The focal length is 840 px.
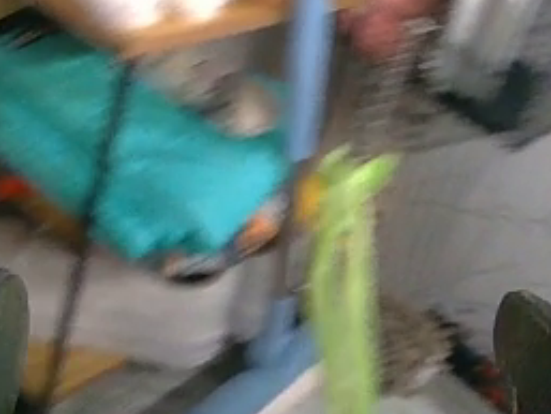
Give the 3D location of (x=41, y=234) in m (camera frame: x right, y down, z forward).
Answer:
(-0.200, 0.024, 0.710)

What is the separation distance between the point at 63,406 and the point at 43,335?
68mm

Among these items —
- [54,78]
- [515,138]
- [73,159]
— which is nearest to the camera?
[73,159]

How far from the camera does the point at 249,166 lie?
0.667 metres

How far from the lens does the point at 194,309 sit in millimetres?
751

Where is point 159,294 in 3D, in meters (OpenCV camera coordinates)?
(-0.103, 0.078, 0.738)

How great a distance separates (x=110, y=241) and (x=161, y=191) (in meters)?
0.052

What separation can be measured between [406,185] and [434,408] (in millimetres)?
270

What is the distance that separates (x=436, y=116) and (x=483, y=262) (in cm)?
17.9

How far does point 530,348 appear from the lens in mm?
131

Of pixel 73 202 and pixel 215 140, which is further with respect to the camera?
pixel 215 140

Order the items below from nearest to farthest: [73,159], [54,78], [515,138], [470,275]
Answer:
1. [73,159]
2. [54,78]
3. [515,138]
4. [470,275]

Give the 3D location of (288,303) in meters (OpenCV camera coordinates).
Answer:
(0.012, 0.087, 0.751)

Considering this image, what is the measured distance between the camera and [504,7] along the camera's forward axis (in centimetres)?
71.7

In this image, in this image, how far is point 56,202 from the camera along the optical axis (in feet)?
2.028

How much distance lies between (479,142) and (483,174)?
3.7 cm

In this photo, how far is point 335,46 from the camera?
2.707 feet

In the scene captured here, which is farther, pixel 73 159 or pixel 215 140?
pixel 215 140

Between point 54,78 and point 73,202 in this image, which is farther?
point 54,78

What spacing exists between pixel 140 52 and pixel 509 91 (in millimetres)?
382

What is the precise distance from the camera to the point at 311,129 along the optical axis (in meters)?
0.677

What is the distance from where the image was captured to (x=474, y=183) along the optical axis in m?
0.954

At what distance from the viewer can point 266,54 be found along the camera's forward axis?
710 mm
